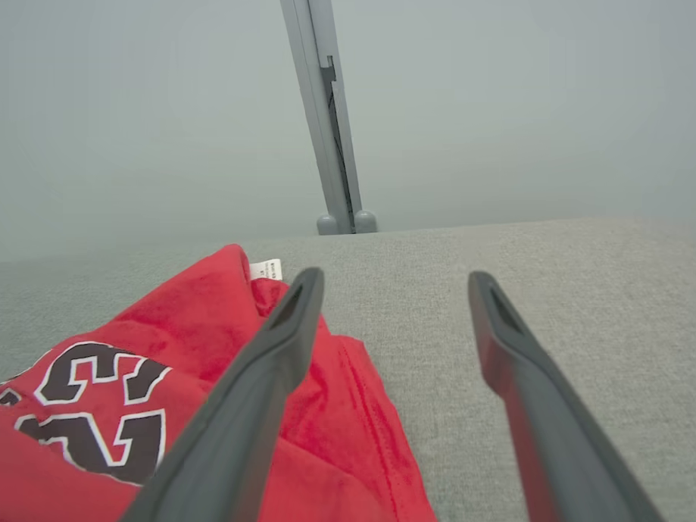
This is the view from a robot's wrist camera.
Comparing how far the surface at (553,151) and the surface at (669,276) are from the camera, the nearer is the surface at (669,276).
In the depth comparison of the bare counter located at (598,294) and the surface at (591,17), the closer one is the bare counter located at (598,294).
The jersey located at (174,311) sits 10.5 in from the camera.
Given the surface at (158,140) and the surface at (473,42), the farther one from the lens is the surface at (158,140).
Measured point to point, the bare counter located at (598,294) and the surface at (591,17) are 17.1 in apart.
